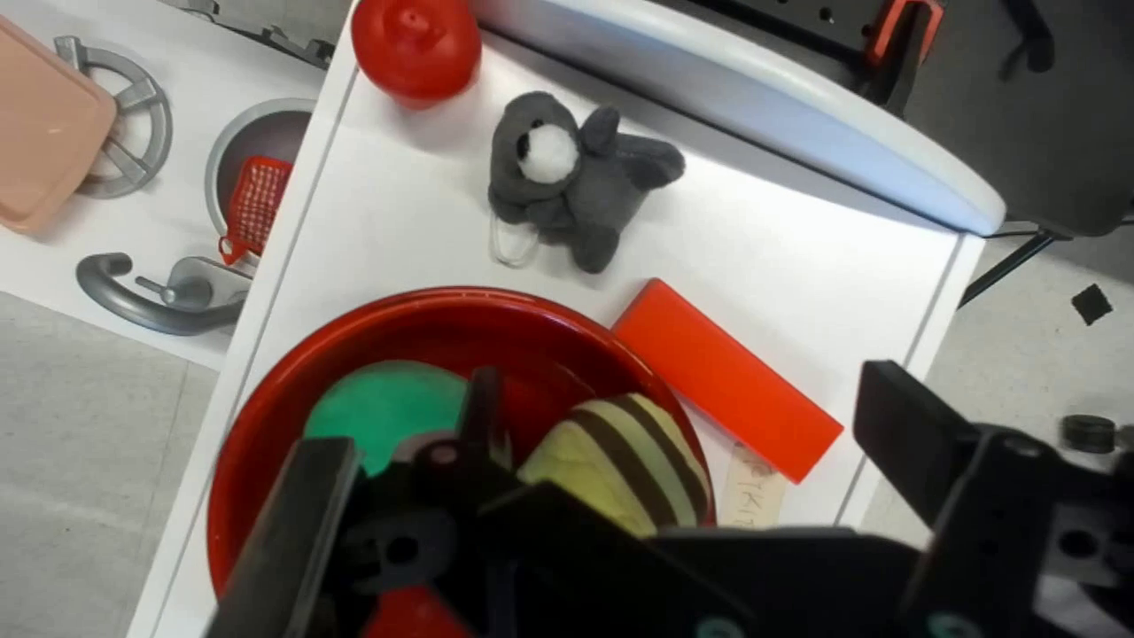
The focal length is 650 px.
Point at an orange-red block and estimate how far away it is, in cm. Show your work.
Pixel: (731, 382)
Edges: (630, 305), (820, 458)
Size in the image = sqrt((820 - 630)**2 + (458 - 305)**2) = 244 px
True size ~ 9.4 cm
Depth = focal length * true size / size in the image = 650 * 9.4 / 244 = 25.0 cm
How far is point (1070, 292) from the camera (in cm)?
114.0
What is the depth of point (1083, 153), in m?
0.384
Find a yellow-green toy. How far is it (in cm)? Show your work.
Pixel: (620, 462)
Edges: (556, 425), (709, 499)
Size in the image = sqrt((709 - 556)**2 + (499 - 425)**2) = 170 px
True size ~ 4.9 cm
Depth = focal length * true size / size in the image = 650 * 4.9 / 170 = 18.7 cm
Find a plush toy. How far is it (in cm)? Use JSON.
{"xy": [611, 190], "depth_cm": 22.1}
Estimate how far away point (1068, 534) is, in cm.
11.2
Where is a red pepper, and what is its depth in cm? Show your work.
Pixel: (416, 48)
Edges: (355, 54), (480, 54)
Size in the image = 480 - 355 = 125 px
True size ~ 3.8 cm
Depth = focal length * true size / size in the image = 650 * 3.8 / 125 = 19.8 cm
